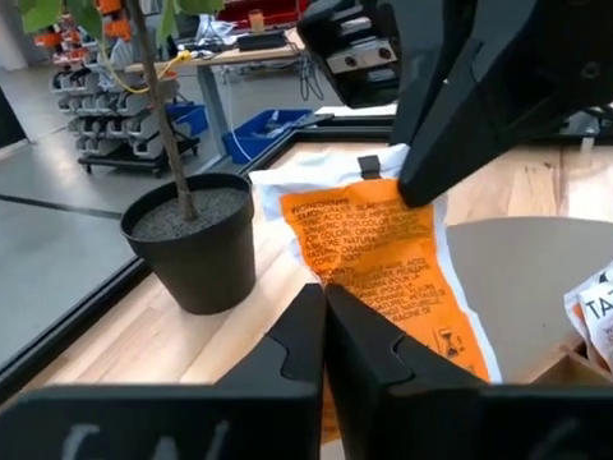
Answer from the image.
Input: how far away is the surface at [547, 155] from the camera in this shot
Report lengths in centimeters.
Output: 54 centimeters
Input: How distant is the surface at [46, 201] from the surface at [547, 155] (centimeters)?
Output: 319 centimeters
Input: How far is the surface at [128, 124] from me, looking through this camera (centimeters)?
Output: 288 centimeters
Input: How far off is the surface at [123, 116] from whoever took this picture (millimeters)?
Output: 2902 millimeters
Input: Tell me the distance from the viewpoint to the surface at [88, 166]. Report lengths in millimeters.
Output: 3364 millimeters
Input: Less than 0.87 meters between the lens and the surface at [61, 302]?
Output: no
